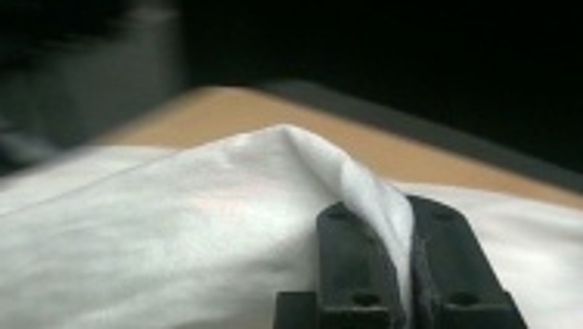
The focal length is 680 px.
[INFO] pixel column 351, row 240 z distance from camera: 9.4 cm
[INFO] pixel column 237, row 113 distance to camera: 70.9 cm
[INFO] pixel column 370, row 209 or pixel column 172, row 122 farther away: pixel column 172, row 122
[INFO] range to pixel column 379, row 131: 65.3 cm
[INFO] straight-line distance pixel column 379, row 131 to pixel column 351, row 240: 56.6 cm
[INFO] distance camera to pixel column 10, row 116: 194.2 cm
